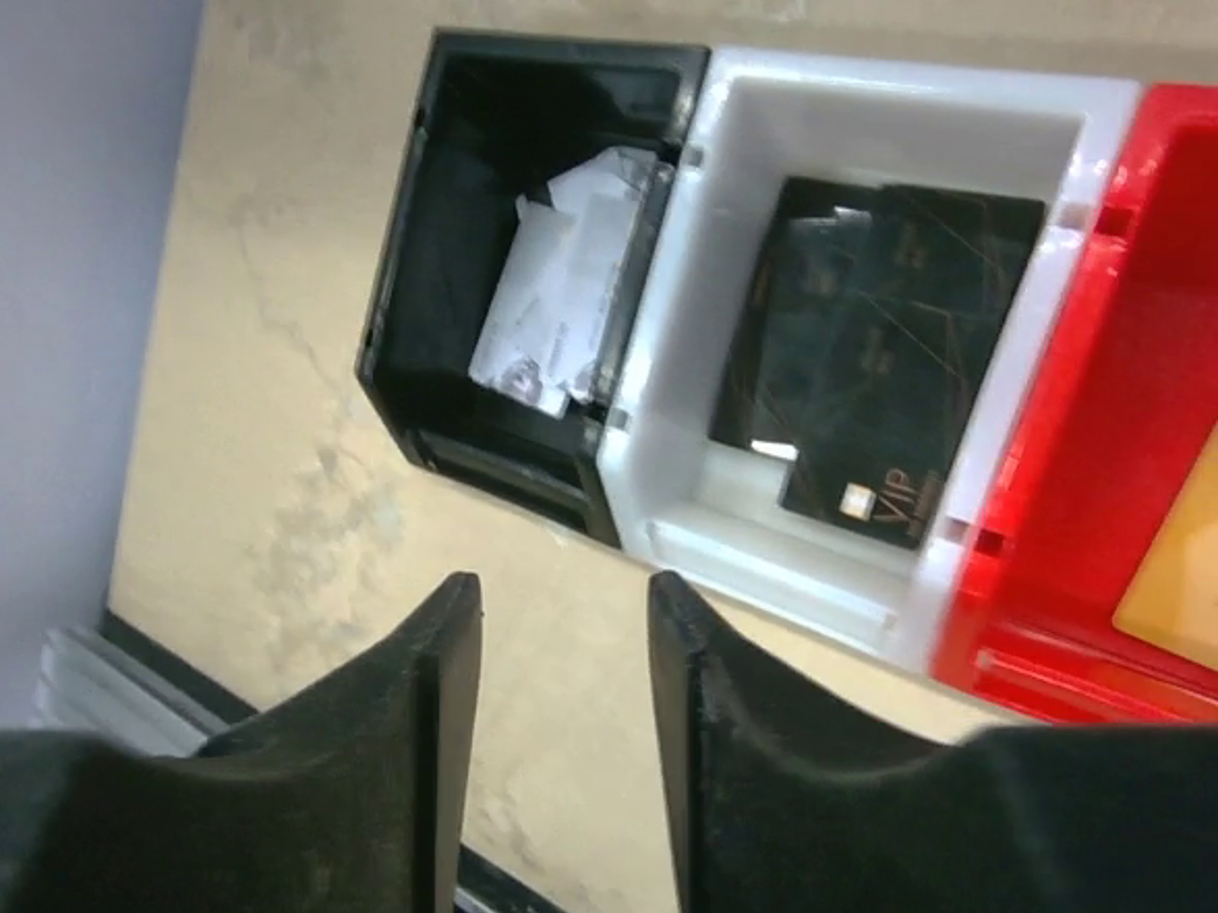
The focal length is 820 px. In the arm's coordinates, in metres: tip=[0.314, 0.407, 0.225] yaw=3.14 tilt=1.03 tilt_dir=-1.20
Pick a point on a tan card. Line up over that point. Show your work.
Tan card: pixel (1169, 605)
Where the gripper would land: (811, 555)
Offset right in the image: about 0.110 m
Offset up in the image: about -0.016 m
Image right, in the arm's axes = (cos(yaw), sin(yaw)) = (cos(3.14), sin(3.14)) = (-1.000, 0.002)
Image up, in the arm's axes = (-sin(yaw), cos(yaw)) = (-0.002, -1.000)
Move = offset right * image right + offset up * image up = 0.110 * (-1.000, 0.002) + (-0.016) * (-0.002, -1.000) = (-0.110, 0.016) m
New position = tip + move = (0.314, 0.407) + (-0.110, 0.016) = (0.204, 0.423) m
Length of the move = sqrt((-0.110)^2 + 0.016^2) = 0.111 m
Lined up already (within 0.02 m)? 0.111 >= 0.02, so no
